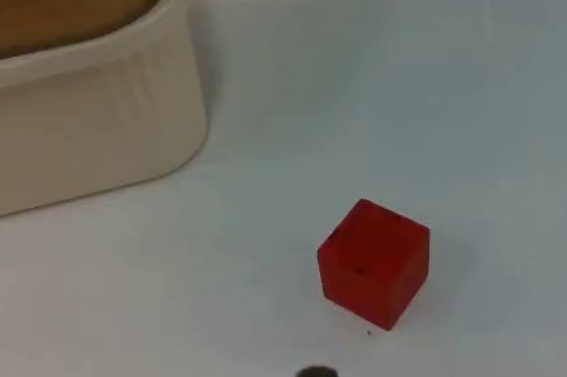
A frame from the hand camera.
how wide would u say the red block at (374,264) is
approx. 0.067 m
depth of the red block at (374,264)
approx. 0.417 m
